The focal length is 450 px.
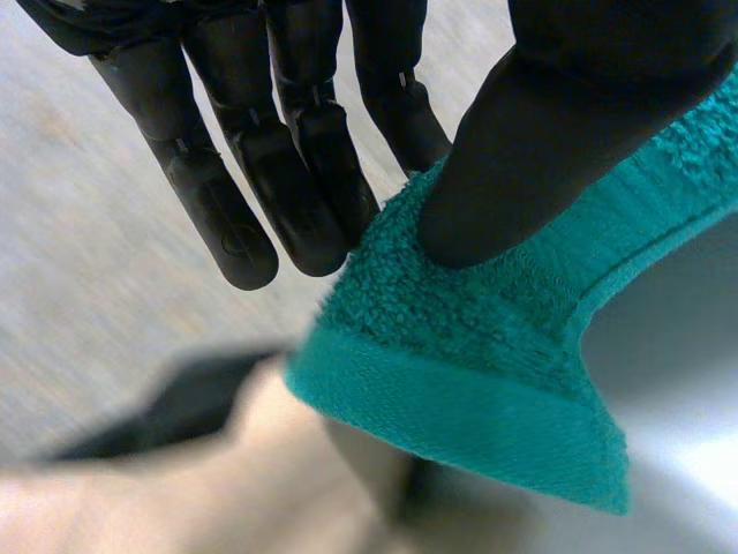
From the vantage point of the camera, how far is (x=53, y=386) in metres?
0.515

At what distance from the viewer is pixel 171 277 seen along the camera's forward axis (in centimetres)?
54.2

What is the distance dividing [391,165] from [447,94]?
131mm

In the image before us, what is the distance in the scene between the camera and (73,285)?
514 millimetres

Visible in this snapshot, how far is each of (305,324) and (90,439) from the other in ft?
1.067

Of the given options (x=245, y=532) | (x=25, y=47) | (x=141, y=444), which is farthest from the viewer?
(x=25, y=47)

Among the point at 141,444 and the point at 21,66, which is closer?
the point at 141,444

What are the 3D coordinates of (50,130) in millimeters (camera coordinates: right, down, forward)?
(-356, -167, 499)

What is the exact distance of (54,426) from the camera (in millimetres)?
518

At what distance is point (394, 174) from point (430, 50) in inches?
7.01

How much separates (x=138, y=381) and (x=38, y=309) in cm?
13.5

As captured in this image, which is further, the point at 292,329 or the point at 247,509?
the point at 292,329

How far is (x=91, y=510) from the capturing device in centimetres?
14.0

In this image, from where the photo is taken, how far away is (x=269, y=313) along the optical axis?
57.6 centimetres

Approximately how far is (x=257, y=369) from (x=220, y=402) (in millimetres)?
27

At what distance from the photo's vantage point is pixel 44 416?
0.514m

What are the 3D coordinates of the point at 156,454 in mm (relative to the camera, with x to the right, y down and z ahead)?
(-127, 103, 266)

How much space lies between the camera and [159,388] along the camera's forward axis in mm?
274

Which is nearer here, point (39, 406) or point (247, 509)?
point (247, 509)

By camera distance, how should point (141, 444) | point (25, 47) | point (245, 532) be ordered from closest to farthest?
point (245, 532), point (141, 444), point (25, 47)

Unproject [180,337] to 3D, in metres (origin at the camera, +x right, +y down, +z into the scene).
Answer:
(-0.231, 0.069, 0.549)

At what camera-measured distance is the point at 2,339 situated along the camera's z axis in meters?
0.499

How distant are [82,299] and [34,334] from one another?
6.3 cm
